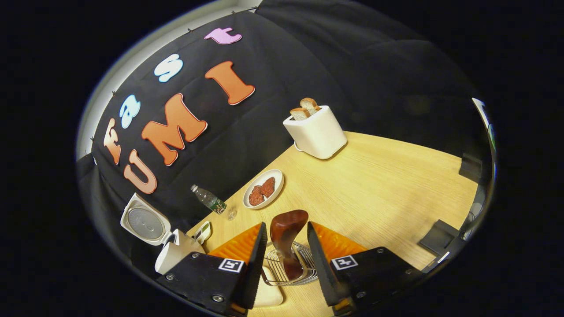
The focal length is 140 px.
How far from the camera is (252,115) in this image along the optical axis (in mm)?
630

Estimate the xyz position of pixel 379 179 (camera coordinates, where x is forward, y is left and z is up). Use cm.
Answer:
(23.7, -19.6, -4.1)

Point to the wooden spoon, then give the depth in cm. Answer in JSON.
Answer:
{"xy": [286, 233], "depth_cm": 10.8}

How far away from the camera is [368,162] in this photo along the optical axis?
11.46 inches

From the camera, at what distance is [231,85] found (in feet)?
1.823

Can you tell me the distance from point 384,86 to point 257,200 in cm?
78.6

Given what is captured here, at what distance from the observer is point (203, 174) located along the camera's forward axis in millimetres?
652

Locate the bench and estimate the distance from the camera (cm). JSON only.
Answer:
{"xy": [374, 185], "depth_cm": 23.5}

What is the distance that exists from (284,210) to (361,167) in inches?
9.06

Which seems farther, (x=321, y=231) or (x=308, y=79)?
(x=308, y=79)

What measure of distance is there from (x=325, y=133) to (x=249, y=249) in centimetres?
34.0

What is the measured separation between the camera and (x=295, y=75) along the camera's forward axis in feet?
1.997

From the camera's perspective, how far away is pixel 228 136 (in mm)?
631

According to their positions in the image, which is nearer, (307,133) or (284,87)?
(307,133)

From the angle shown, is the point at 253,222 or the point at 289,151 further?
the point at 289,151

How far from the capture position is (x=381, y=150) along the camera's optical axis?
0.940 feet

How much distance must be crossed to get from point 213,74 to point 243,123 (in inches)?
13.66

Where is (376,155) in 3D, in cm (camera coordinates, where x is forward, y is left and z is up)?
(28.8, -22.7, 1.6)

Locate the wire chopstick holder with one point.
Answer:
(286,268)

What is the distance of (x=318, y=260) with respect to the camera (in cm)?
8.0
